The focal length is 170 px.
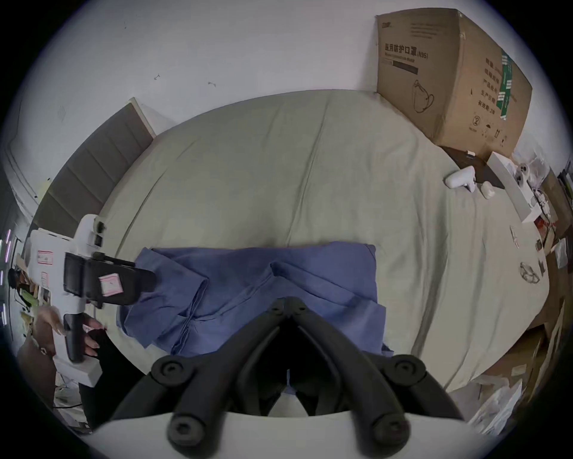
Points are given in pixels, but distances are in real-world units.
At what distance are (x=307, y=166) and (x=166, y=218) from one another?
35.3 cm

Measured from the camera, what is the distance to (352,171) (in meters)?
0.324

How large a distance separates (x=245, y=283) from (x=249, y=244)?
0.073 m

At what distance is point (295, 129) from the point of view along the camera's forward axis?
45.4 cm

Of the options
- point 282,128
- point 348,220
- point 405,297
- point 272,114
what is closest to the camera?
point 405,297

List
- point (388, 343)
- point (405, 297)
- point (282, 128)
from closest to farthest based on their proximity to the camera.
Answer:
point (388, 343)
point (405, 297)
point (282, 128)

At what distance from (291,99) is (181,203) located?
0.671 meters

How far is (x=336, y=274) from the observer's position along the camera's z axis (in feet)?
0.664

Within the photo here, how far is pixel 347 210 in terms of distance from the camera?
0.903 feet

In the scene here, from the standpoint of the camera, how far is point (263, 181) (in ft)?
1.139

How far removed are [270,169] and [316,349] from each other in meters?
0.359

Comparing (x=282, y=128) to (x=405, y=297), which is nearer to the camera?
(x=405, y=297)

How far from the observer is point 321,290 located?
19.4 centimetres

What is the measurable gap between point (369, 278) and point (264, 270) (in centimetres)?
14.0

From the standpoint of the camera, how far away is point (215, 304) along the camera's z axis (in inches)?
8.29

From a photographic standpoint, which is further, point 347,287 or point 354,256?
point 354,256

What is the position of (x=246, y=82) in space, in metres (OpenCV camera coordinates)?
(-0.226, -0.828, 0.696)

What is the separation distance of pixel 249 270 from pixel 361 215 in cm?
19.8

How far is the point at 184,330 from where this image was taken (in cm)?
18.7

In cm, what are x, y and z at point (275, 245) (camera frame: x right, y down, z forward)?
(-1.7, 2.5, 26.3)

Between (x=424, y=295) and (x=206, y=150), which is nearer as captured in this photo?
(x=424, y=295)

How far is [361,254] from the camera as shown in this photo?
21.7 cm

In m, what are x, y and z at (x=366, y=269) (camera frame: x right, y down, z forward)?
(0.108, 0.053, 0.206)
